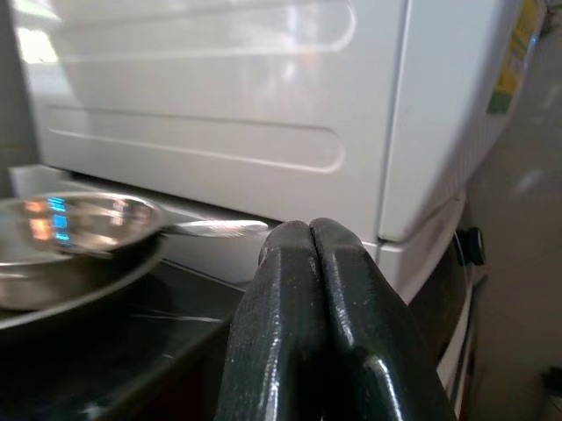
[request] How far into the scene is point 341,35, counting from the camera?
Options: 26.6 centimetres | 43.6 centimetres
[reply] 26.6 centimetres
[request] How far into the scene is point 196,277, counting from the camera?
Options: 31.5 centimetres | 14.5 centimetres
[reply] 31.5 centimetres
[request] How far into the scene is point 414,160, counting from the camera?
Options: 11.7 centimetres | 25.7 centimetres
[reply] 25.7 centimetres
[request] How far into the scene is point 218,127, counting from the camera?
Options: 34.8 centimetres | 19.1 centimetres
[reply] 34.8 centimetres
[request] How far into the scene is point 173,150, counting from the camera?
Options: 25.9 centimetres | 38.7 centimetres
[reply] 38.7 centimetres
